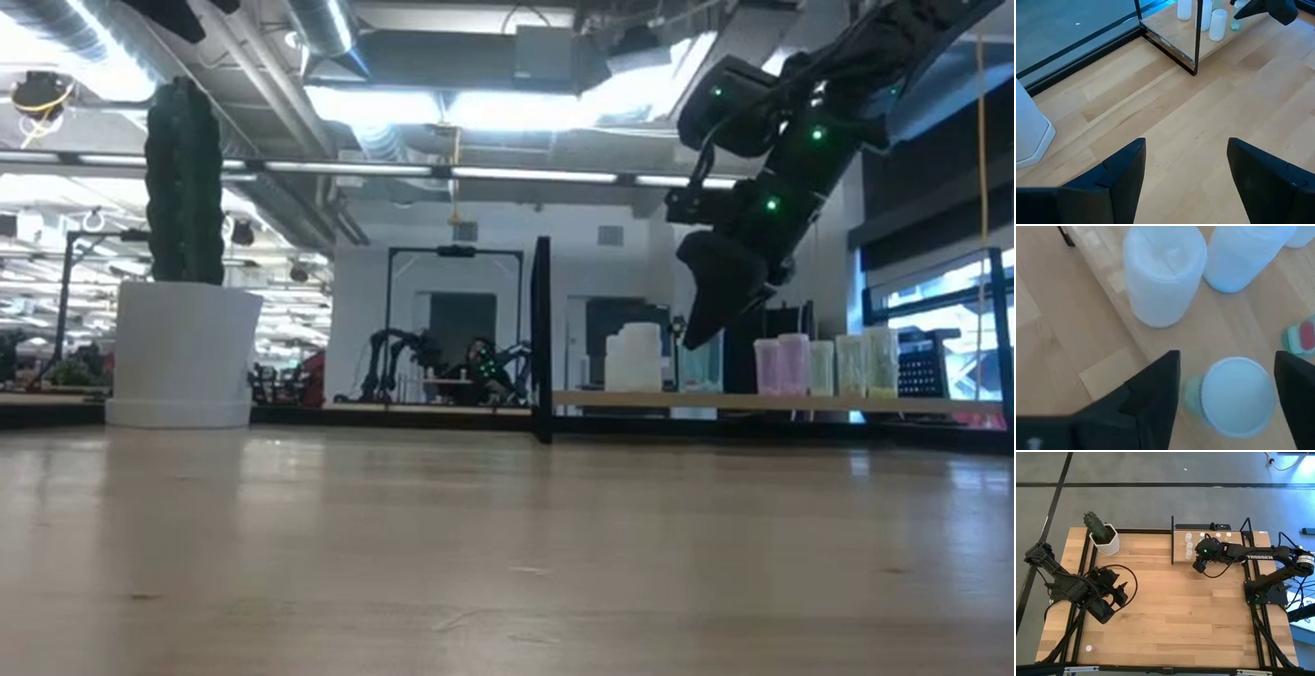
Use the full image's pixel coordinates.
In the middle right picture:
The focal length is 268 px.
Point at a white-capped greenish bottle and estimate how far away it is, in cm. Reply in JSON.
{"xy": [1229, 397], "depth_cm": 8.8}
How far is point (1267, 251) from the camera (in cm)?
11.8
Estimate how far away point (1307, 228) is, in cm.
16.3
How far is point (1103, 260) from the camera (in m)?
0.15
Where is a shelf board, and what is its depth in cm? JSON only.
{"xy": [1259, 319], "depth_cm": 16.4}
